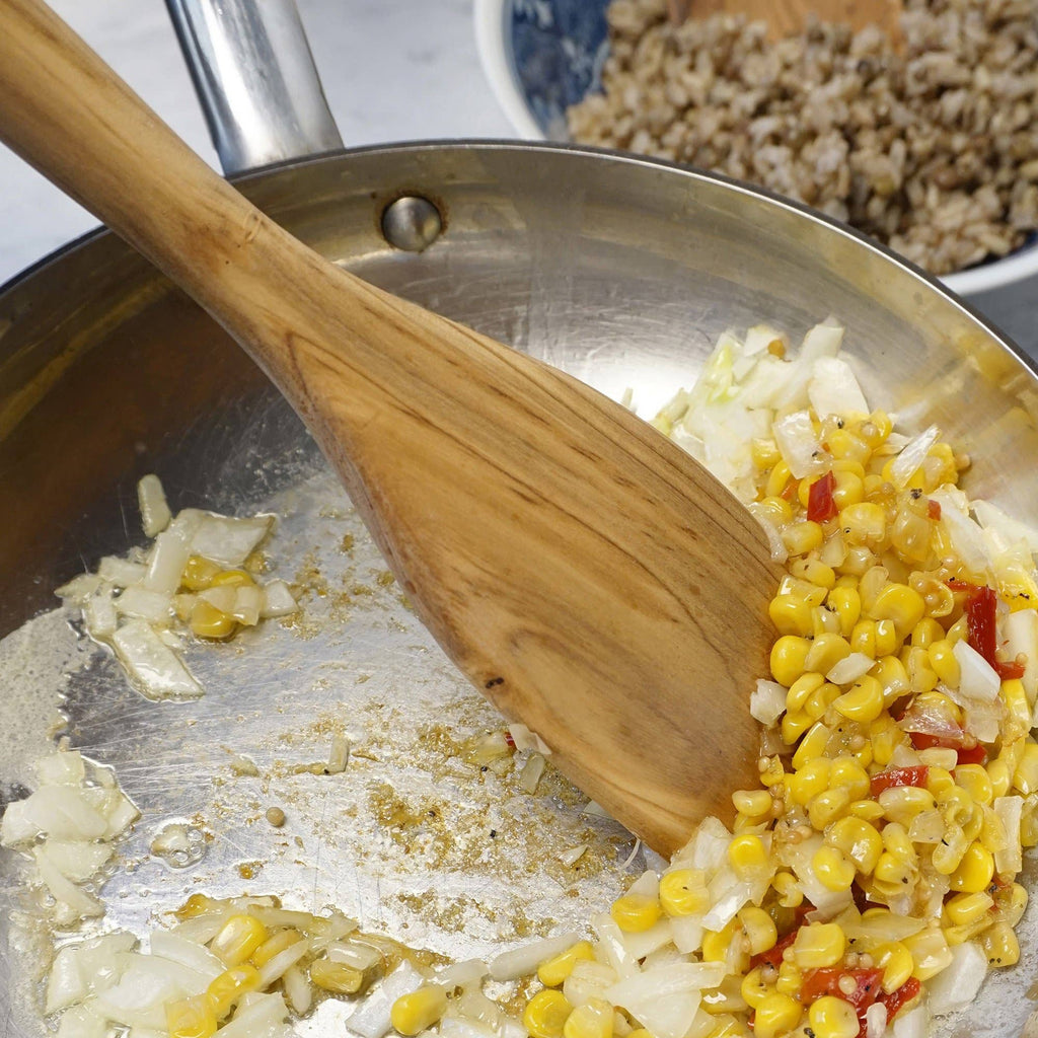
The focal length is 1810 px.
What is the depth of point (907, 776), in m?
0.301
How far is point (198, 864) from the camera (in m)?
0.321
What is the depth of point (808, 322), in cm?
36.5
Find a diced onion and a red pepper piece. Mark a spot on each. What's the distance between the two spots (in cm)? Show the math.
Diced onion: at (529, 956), depth ≈ 30.8 cm
Red pepper piece: at (982, 620), depth ≈ 31.2 cm
Difference across the image ≈ 9.7 cm
Depth difference = 31.2 - 30.8 = 0.4 cm
Straight-line distance = √(difference across the image² + depth difference²) = √(9.7² + 0.4²) = 9.7 cm
